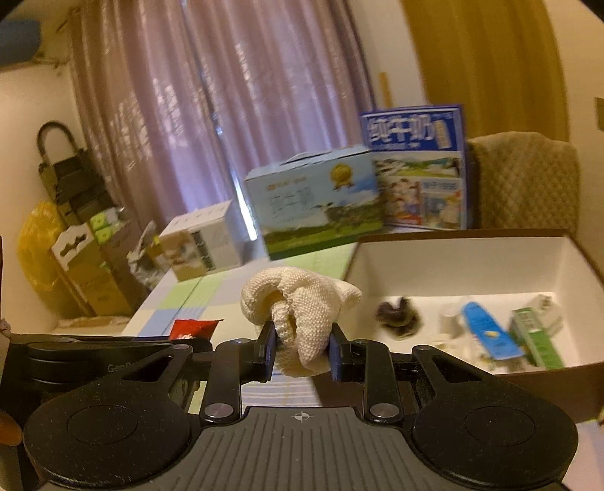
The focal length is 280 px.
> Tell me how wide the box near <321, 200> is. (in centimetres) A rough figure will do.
28 centimetres
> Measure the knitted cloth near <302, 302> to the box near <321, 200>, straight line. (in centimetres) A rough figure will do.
50 centimetres
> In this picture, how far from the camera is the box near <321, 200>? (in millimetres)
598 millimetres
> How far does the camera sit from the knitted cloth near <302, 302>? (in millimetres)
126 millimetres
